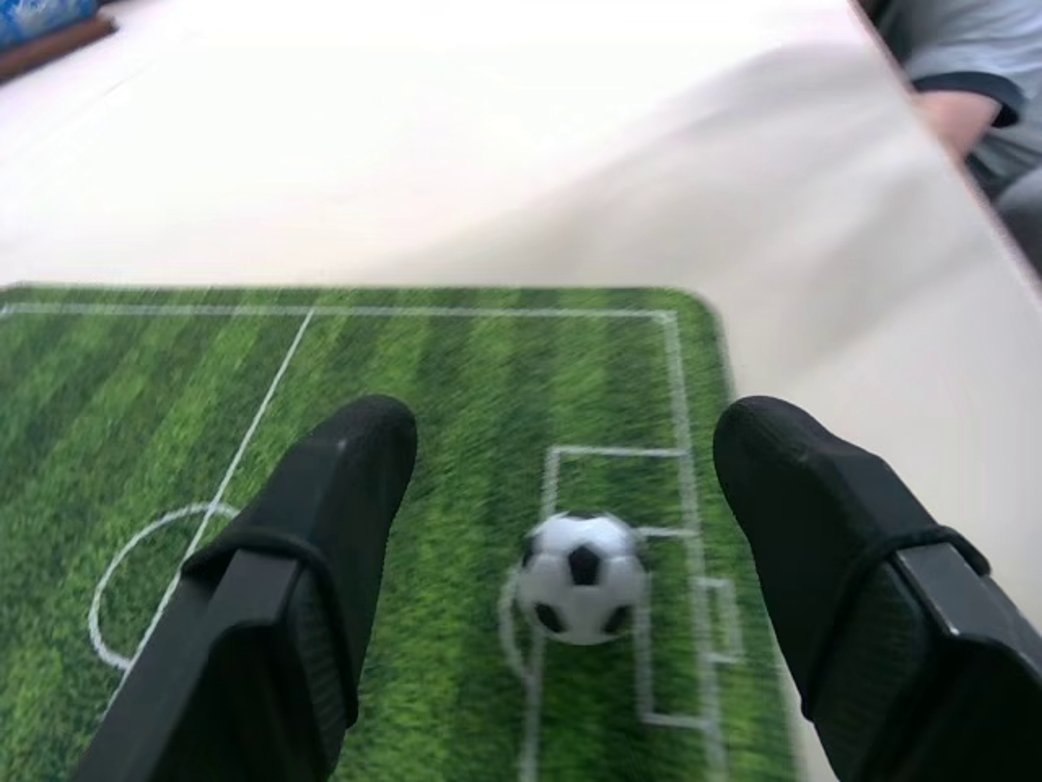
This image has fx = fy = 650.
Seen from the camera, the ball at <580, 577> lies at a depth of 111 mm.
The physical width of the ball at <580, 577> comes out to 22 mm.
